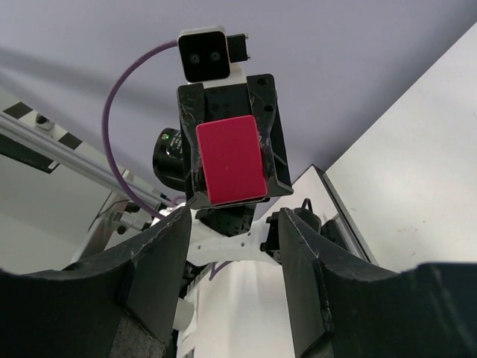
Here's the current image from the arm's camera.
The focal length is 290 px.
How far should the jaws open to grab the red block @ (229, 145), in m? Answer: Something like 0.029 m.
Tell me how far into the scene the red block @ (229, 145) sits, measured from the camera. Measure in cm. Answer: Depth: 14.7 cm.
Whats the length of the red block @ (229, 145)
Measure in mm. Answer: Maybe 41 mm.
